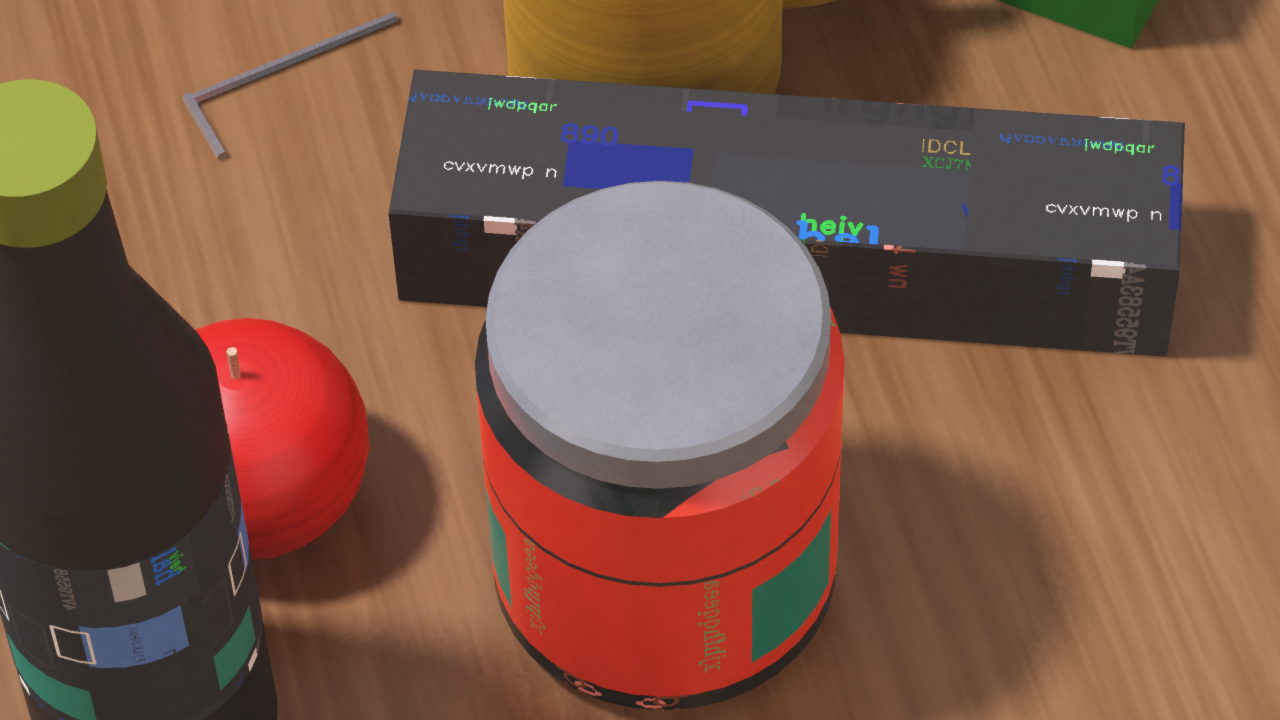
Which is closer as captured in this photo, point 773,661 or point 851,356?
point 773,661

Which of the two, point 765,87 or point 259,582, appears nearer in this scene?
point 259,582

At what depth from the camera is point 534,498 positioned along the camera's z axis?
36.66 inches

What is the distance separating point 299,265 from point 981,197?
18.4 cm

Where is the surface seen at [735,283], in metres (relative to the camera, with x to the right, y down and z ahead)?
(0.022, -0.018, 0.930)

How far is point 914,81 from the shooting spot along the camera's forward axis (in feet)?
3.636

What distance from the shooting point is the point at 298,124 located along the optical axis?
1.104 meters

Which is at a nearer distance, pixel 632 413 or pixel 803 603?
pixel 632 413

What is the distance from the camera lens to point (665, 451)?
90.4 centimetres

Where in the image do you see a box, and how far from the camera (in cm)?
[841, 180], 103.9 cm

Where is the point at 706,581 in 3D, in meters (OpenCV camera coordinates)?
(0.016, 0.052, 0.942)

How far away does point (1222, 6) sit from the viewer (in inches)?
44.16

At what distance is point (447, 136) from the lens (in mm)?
1050

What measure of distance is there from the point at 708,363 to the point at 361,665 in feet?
0.471

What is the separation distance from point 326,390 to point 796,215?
13.2cm

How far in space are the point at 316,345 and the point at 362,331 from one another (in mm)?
60

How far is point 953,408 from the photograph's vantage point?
1.045 m

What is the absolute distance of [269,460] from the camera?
0.982m
